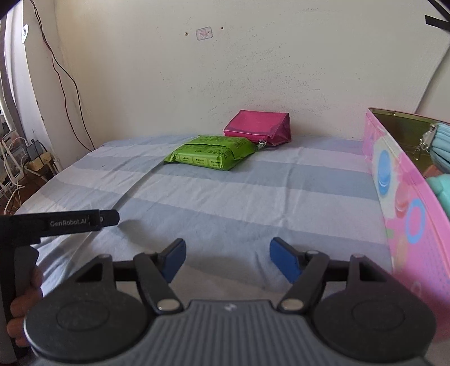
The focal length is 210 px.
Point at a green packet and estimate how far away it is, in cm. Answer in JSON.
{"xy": [221, 153], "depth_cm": 28.5}
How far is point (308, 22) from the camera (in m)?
0.241
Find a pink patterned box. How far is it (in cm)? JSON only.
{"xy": [408, 211], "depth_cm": 10.8}
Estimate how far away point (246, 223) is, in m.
0.194
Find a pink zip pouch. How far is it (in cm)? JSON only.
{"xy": [270, 127], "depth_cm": 31.7}
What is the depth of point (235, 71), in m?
0.347
